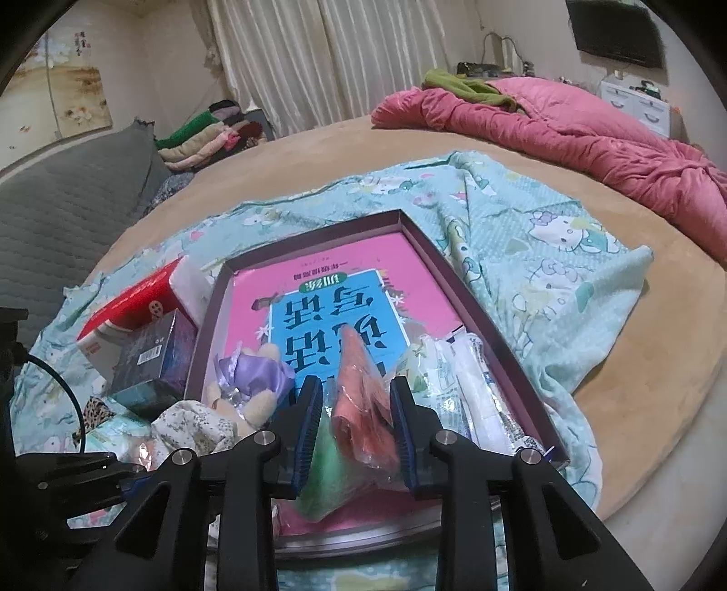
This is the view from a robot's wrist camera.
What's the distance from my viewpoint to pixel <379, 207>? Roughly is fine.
I'd say 40cm.
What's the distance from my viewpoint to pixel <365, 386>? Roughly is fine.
I'd say 12cm.
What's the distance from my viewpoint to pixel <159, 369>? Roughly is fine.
I'd say 16cm.
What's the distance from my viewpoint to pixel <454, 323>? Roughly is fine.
I'd say 21cm.
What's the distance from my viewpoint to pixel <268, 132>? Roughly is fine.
I'd say 212cm.
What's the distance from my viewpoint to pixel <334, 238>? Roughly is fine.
I'd say 32cm.
